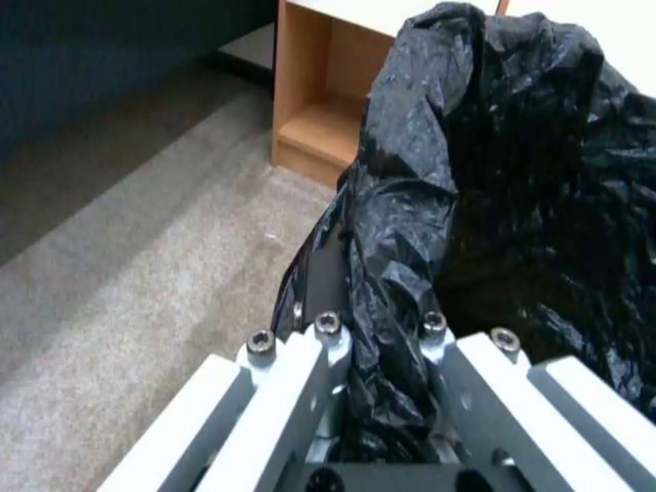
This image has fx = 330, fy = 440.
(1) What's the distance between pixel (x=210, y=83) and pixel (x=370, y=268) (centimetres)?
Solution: 108.8 cm.
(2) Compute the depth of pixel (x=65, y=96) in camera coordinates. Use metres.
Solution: 0.406 m.
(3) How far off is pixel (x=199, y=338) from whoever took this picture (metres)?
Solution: 0.483 m.
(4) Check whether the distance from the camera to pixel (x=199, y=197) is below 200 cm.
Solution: Yes.
